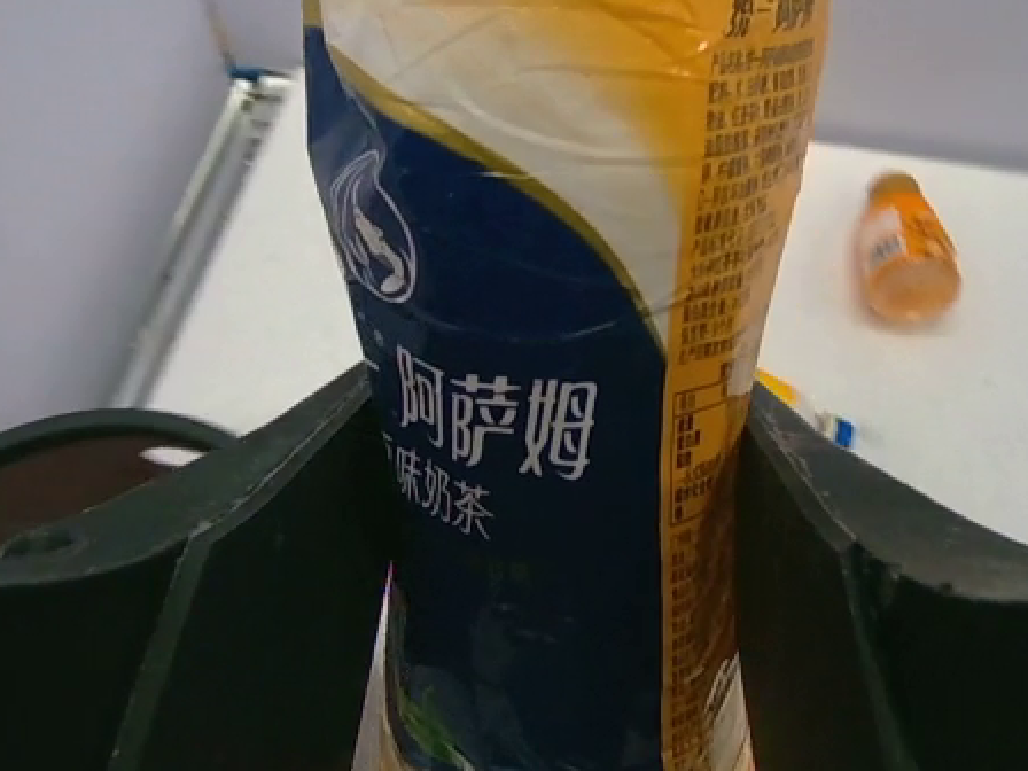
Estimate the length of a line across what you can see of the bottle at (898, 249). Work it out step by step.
Actual size ≈ 6.1 cm
Edges: (859, 258), (948, 238)
Apparent size = √((948 − 859)² + (258 − 238)²) = 91 px
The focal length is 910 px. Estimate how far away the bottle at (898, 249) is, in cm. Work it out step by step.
Depth = focal length × actual size / apparent size = 910 × 6.1 / 91 = 61.0 cm
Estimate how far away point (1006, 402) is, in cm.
62.7
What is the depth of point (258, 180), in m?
0.702
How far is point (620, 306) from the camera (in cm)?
9.5
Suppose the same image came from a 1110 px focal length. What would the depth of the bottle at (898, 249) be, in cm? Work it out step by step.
Depth = focal length × actual size / apparent size = 1110 × 6.1 / 91 = 74.4 cm
